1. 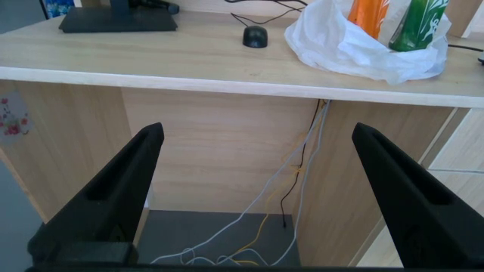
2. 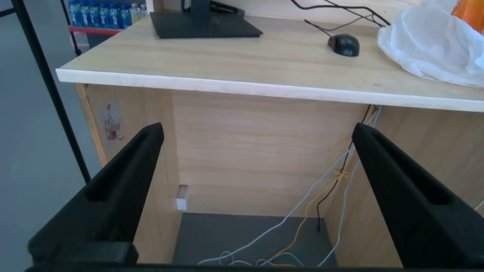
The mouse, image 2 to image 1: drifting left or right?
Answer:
left
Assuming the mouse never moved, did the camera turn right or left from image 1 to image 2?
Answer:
left
